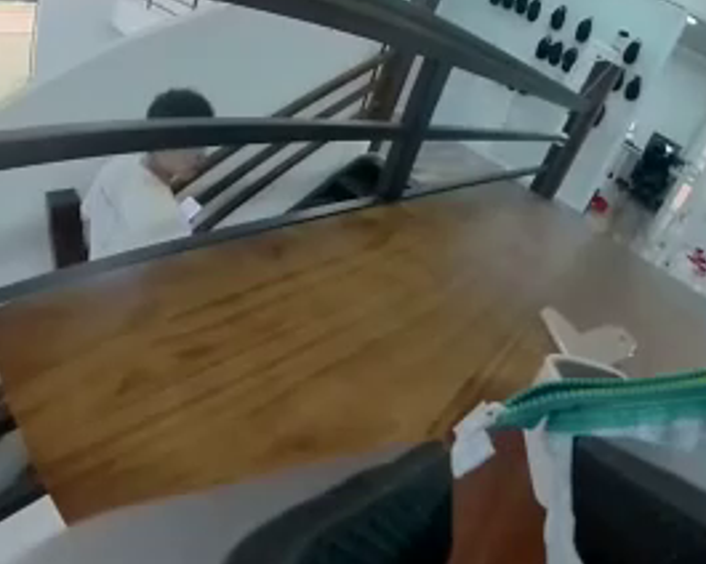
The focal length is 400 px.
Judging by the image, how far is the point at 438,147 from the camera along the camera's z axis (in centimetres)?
387.4

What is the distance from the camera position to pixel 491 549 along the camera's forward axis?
0.233m

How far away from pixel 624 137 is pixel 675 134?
1.183 m

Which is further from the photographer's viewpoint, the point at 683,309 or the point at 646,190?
the point at 646,190

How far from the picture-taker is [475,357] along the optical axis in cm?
38.4

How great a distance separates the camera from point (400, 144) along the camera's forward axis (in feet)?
2.734

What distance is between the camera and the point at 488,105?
13.118 feet

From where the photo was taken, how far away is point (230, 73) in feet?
6.720

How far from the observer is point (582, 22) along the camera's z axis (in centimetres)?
307.5

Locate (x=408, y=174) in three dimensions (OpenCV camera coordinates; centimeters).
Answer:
(11.8, -24.4, 88.9)

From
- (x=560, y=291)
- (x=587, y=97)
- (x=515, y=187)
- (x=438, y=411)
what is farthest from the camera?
(x=587, y=97)

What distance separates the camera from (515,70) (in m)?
0.903

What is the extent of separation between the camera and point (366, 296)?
427 millimetres

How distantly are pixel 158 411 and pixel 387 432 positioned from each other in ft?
0.524

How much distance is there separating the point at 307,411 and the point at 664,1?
449.9 cm

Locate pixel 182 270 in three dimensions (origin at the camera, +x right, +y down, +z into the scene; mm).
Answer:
(-159, -9, 390)

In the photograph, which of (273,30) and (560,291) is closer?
(560,291)

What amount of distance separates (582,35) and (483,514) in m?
4.443

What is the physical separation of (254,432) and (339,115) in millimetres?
2717

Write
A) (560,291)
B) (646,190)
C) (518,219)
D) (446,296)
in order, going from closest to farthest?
(446,296) < (560,291) < (518,219) < (646,190)

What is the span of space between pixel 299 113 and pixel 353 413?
7.985 ft

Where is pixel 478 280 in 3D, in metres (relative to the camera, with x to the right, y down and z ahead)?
(0.158, 0.000, 0.499)
